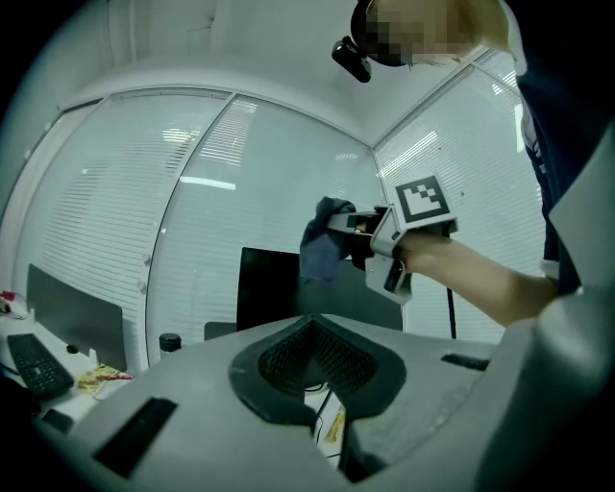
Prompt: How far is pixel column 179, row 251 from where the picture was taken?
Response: From the lens, pixel column 179, row 251 is about 16.3 in away.

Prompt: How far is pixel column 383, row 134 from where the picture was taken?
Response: From the lens, pixel column 383, row 134 is about 42.5 in away.

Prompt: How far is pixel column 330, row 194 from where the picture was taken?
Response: From the lens, pixel column 330, row 194 is about 31.2 in away.

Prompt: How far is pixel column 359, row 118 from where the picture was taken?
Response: From the lens, pixel column 359, row 118 is about 53.5 in away.

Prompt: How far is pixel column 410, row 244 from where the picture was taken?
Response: From the lens, pixel column 410, row 244 is about 6.4 in away.

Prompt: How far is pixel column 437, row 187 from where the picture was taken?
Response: From the lens, pixel column 437, row 187 is about 5.1 in away.

